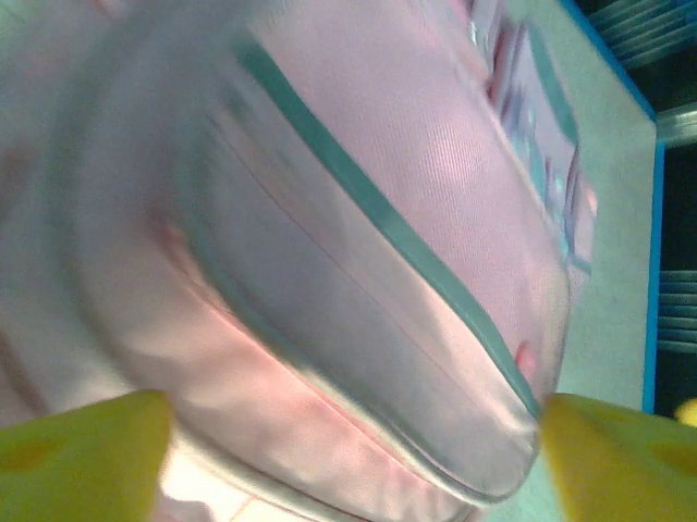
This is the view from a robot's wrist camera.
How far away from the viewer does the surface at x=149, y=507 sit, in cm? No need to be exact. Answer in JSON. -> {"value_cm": 8}
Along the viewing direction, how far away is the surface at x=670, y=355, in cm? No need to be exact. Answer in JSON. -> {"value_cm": 63}
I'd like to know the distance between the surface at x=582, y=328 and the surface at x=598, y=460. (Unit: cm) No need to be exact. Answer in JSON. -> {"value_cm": 48}
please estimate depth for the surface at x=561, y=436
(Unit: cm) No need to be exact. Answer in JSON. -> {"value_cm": 8}
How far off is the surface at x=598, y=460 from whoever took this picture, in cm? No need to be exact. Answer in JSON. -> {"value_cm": 7}
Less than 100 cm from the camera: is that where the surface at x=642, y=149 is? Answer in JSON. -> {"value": true}
